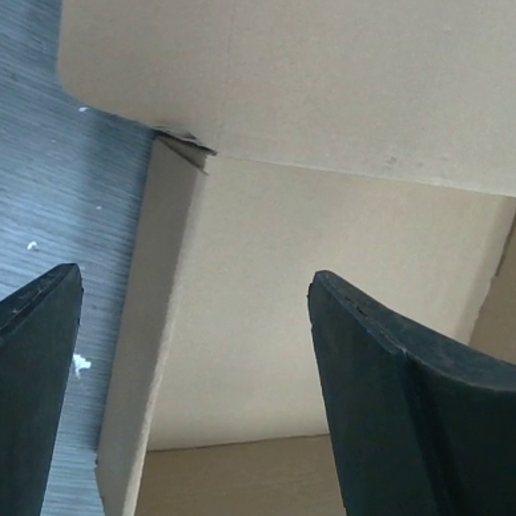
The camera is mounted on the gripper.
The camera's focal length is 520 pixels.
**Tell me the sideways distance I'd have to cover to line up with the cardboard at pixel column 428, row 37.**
Right by 97mm

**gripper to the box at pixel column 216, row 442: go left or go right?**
Right

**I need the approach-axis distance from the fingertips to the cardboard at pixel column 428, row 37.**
Roughly 110mm

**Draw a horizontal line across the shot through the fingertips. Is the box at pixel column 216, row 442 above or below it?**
Below

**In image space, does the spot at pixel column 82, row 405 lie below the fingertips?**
Yes

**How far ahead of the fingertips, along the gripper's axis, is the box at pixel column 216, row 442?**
Roughly 10mm

